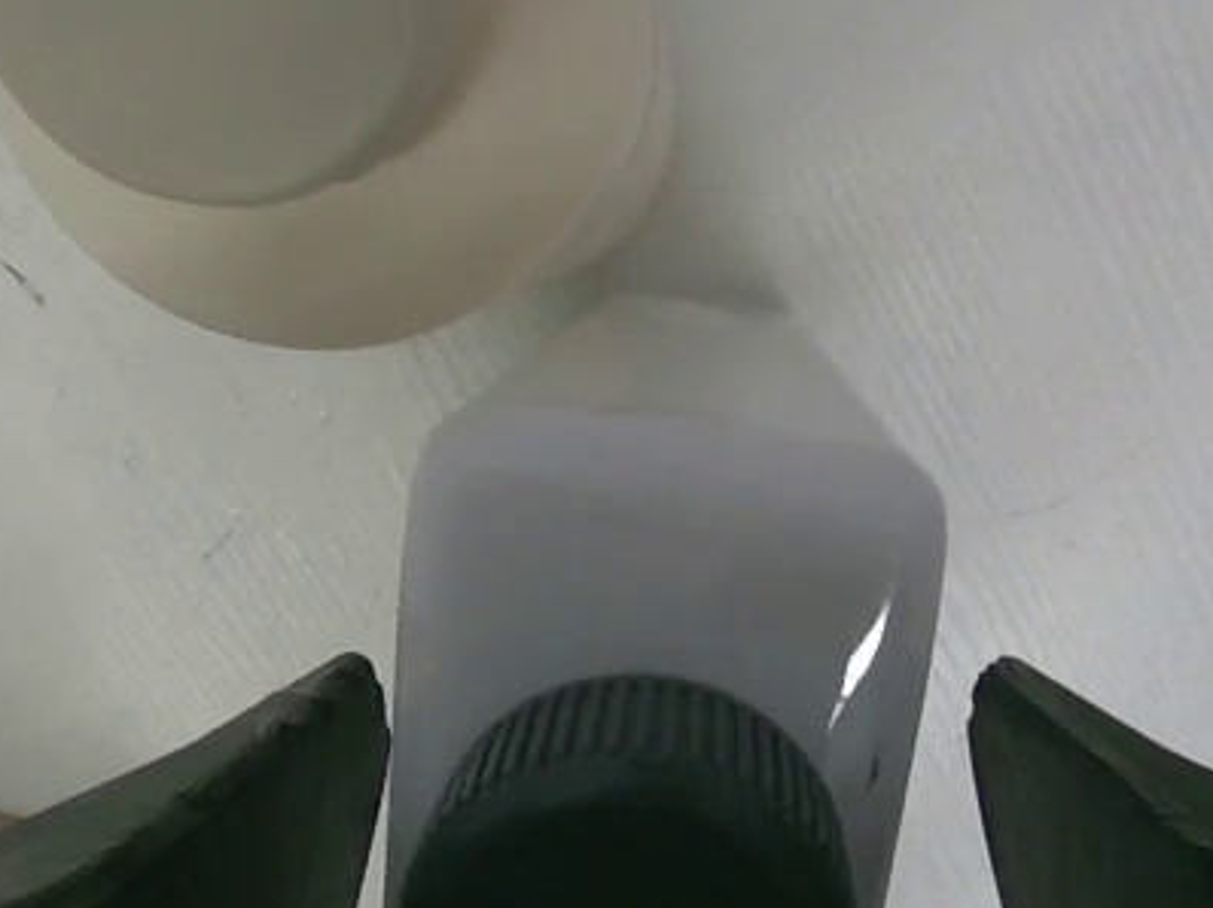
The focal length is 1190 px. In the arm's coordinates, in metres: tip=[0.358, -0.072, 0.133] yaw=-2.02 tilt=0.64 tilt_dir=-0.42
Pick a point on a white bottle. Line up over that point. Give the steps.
White bottle: pixel (675, 571)
Spot straight below the gripper: (679, 682)
Error right in the image ~ 0.001 m
Error up in the image ~ 0.027 m
Image right, in the arm's axes = (cos(yaw), sin(yaw)) = (cos(-2.02), sin(-2.02)) = (-0.434, -0.901)
Image up, in the arm's axes = (-sin(yaw), cos(yaw)) = (0.901, -0.434)
Move = error right * image right + error up * image up = 0.001 * (-0.434, -0.901) + 0.027 * (0.901, -0.434) = (0.024, -0.013) m
Goal = tip + move = (0.358, -0.072) + (0.024, -0.013) = (0.382, -0.085) m
Distance to move = sqrt(0.024**2 + (-0.013)**2) = 0.027 m
Already lined up (within 0.02 m)? 0.027 >= 0.02, so no
